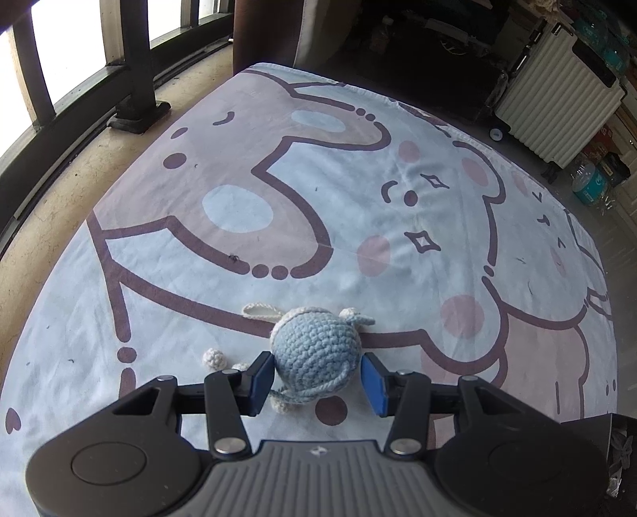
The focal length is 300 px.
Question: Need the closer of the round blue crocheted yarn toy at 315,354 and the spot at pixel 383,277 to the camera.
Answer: the round blue crocheted yarn toy at 315,354

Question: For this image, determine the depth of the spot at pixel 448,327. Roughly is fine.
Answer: around 0.23 m

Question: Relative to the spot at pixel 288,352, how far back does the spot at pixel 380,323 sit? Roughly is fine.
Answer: around 0.08 m

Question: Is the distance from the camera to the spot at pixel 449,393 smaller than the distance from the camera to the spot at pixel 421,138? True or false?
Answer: true

